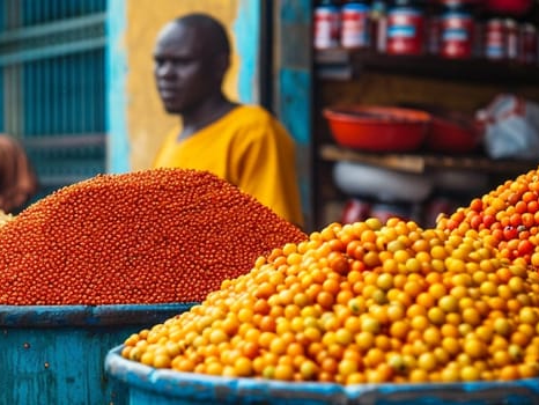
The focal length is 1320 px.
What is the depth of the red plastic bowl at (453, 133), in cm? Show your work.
Opposite edges: (428, 132), (480, 142)
Real size ≈ 24.4 cm
Size in pixels = √((480 - 428)² + (142 - 132)²) = 53 px
Depth = focal length · real size / size in pixels = 1320 · 24.4 / 53 = 607.7 cm
